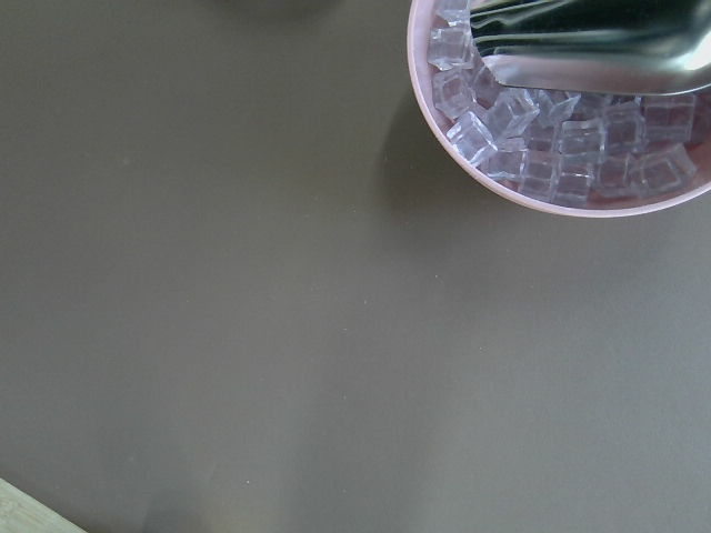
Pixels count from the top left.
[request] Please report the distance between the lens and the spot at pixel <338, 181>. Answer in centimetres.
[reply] Depth: 38.4 cm.
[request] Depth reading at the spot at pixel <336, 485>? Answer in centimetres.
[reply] Close to 36.4 cm.
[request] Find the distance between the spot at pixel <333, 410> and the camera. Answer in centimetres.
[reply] Close to 36.9 cm.
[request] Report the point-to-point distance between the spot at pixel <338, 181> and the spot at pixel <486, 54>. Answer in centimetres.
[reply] About 13.6 cm.
